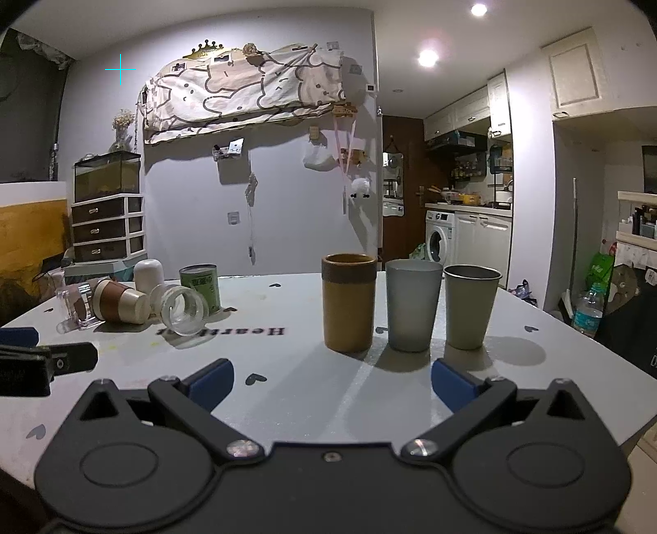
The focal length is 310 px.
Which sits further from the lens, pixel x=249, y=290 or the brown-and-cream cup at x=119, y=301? pixel x=249, y=290
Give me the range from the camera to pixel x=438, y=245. approx. 304.2 centimeters
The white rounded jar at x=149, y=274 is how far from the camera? approx. 49.3 centimeters
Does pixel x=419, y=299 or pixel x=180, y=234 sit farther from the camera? pixel x=180, y=234
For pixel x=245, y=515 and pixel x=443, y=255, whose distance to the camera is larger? pixel x=443, y=255
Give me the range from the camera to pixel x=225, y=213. approx. 130.3 centimeters
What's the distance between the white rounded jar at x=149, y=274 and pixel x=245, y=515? approx. 56.5 centimeters
